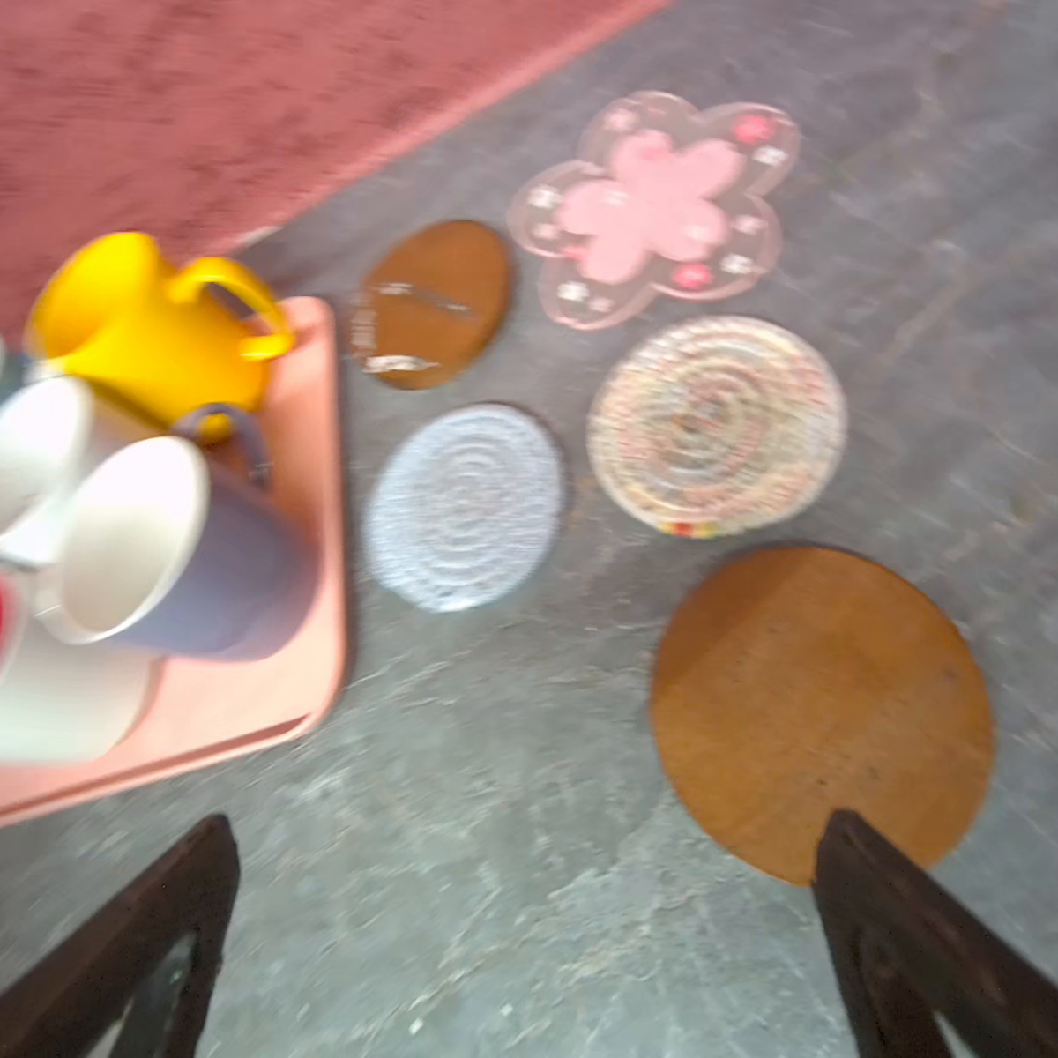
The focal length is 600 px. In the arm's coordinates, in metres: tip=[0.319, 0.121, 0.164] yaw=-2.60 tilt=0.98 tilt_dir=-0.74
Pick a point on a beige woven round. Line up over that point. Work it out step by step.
Beige woven round: at (718, 409)
Spot straight below the gripper: (675, 832)
Error right in the image ~ 0.042 m
Error up in the image ~ 0.161 m
Image right, in the arm's axes = (cos(yaw), sin(yaw)) = (cos(-2.60), sin(-2.60)) = (-0.857, -0.516)
Image up, in the arm's axes = (-sin(yaw), cos(yaw)) = (0.516, -0.857)
Move = error right * image right + error up * image up = 0.042 * (-0.857, -0.516) + 0.161 * (0.516, -0.857) = (0.047, -0.160) m
Goal = tip + move = (0.319, 0.121) + (0.047, -0.160) = (0.366, -0.039) m
Distance to move = sqrt(0.047**2 + (-0.160)**2) = 0.167 m
Lined up already (within 0.02 m)? 0.167 >= 0.02, so no
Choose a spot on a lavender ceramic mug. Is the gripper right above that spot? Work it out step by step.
Lavender ceramic mug: at (184, 570)
Spot straight below the gripper: (675, 832)
Error right in the image ~ -0.167 m
Error up in the image ~ 0.091 m
Image right, in the arm's axes = (cos(yaw), sin(yaw)) = (cos(-2.60), sin(-2.60)) = (-0.857, -0.516)
Image up, in the arm's axes = (-sin(yaw), cos(yaw)) = (0.516, -0.857)
Move = error right * image right + error up * image up = -0.167 * (-0.857, -0.516) + 0.091 * (0.516, -0.857) = (0.190, 0.008) m
Goal = tip + move = (0.319, 0.121) + (0.190, 0.008) = (0.509, 0.129) m
Distance to move = sqrt(0.190**2 + 0.008**2) = 0.190 m
Lined up (within 0.02 m)? 0.190 >= 0.02, so no
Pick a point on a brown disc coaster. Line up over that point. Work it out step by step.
Brown disc coaster: at (819, 696)
Spot straight below the gripper: (675, 832)
Error right in the image ~ 0.058 m
Error up in the image ~ 0.041 m
Image right, in the arm's axes = (cos(yaw), sin(yaw)) = (cos(-2.60), sin(-2.60)) = (-0.857, -0.516)
Image up, in the arm's axes = (-sin(yaw), cos(yaw)) = (0.516, -0.857)
Move = error right * image right + error up * image up = 0.058 * (-0.857, -0.516) + 0.041 * (0.516, -0.857) = (-0.029, -0.065) m
Goal = tip + move = (0.319, 0.121) + (-0.029, -0.065) = (0.290, 0.056) m
Distance to move = sqrt((-0.029)**2 + (-0.065)**2) = 0.071 m
Lined up already (within 0.02 m)? 0.071 >= 0.02, so no
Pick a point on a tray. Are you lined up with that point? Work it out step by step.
Tray: at (225, 711)
Spot straight below the gripper: (675, 832)
Error right in the image ~ -0.223 m
Error up in the image ~ 0.055 m
Image right, in the arm's axes = (cos(yaw), sin(yaw)) = (cos(-2.60), sin(-2.60)) = (-0.857, -0.516)
Image up, in the arm's axes = (-sin(yaw), cos(yaw)) = (0.516, -0.857)
Move = error right * image right + error up * image up = -0.223 * (-0.857, -0.516) + 0.055 * (0.516, -0.857) = (0.219, 0.068) m
Goal = tip + move = (0.319, 0.121) + (0.219, 0.068) = (0.538, 0.189) m
Distance to move = sqrt(0.219**2 + 0.068**2) = 0.229 m
Lined up (within 0.02 m)? 0.229 >= 0.02, so no
